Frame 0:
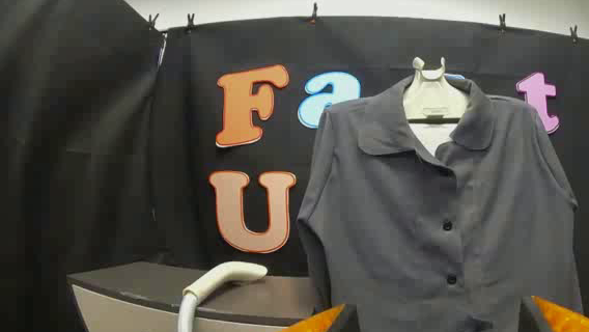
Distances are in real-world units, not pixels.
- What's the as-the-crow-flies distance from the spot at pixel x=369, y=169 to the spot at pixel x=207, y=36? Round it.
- 1.22 m.
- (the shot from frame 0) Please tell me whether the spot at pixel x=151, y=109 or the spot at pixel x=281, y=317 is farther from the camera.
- The spot at pixel x=151, y=109.
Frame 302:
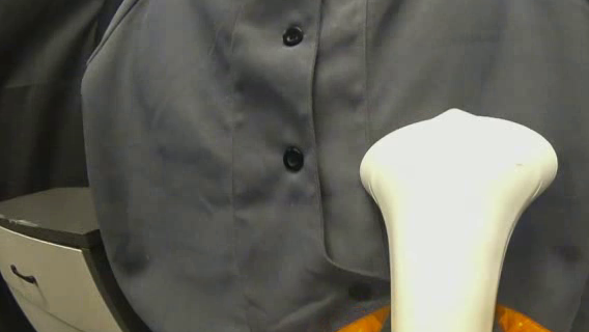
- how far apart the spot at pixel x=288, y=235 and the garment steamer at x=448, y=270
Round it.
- 0.14 m.
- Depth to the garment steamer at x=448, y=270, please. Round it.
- 0.11 m.
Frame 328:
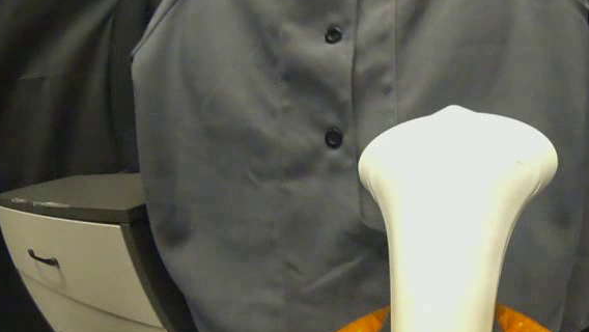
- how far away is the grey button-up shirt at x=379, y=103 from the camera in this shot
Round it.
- 0.26 m.
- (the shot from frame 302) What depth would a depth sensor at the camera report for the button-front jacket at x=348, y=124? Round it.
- 0.22 m.
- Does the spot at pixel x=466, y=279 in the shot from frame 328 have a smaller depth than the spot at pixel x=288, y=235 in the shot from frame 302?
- Yes.
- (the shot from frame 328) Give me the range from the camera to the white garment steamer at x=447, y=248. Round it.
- 0.11 m.
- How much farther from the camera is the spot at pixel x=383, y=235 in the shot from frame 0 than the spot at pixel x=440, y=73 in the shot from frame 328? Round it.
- 0.25 m.
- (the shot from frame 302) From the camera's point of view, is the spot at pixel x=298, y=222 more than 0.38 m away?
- No.
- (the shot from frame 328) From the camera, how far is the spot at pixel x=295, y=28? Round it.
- 0.28 m.
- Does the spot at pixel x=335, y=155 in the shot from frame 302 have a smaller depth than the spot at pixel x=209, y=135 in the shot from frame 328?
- Yes.
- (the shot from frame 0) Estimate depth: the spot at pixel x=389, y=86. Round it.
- 1.20 m.
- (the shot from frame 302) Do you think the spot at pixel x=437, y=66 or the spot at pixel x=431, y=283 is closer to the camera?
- The spot at pixel x=431, y=283.
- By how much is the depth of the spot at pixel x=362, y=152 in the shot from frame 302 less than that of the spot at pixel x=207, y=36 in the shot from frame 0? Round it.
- 1.19 m.
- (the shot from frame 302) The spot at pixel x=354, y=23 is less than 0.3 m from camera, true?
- Yes.
